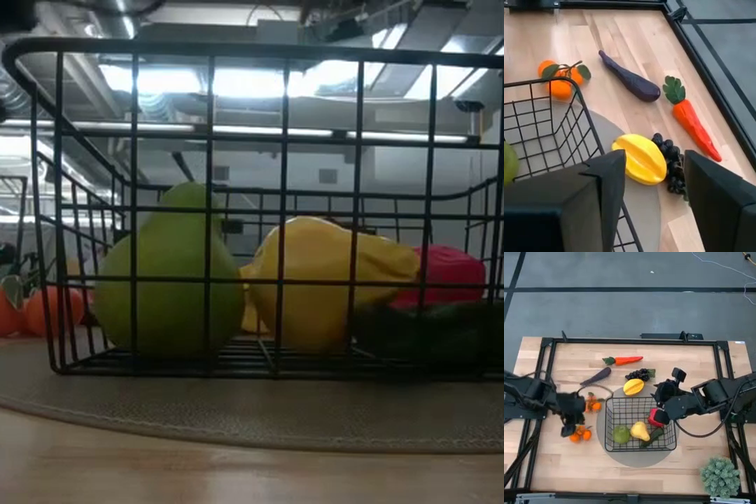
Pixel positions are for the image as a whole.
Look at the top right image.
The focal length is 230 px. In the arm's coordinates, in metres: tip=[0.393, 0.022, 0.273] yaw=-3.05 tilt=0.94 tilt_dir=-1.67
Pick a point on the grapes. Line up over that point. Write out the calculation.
Grapes: at (670, 164)
Spot straight below the gripper: (587, 231)
Gap right in the image ≈ 0.131 m
Gap up in the image ≈ 0.110 m
Image right, in the arm's axes = (cos(yaw), sin(yaw)) = (cos(-3.05), sin(-3.05)) = (-0.996, -0.091)
Image up, in the arm's axes = (-sin(yaw), cos(yaw)) = (0.091, -0.996)
Move = gap right × image right + gap up × image up = 0.131 × (-0.996, -0.091) + 0.110 × (0.091, -0.996) = (-0.120, -0.121) m
New position = tip + move = (0.393, 0.022) + (-0.120, -0.121) = (0.273, -0.099) m
Distance to move = √((-0.120)² + (-0.121)²) = 0.170 m
Lined up before moving (within 0.02 m)? 0.170 ≥ 0.02, so no
